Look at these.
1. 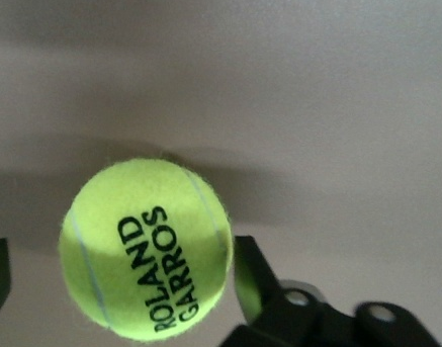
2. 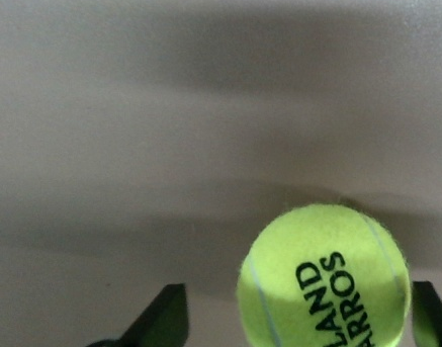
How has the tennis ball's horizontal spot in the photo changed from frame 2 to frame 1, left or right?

Left

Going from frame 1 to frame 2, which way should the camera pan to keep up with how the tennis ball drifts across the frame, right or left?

Right

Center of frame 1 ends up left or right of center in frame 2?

Right

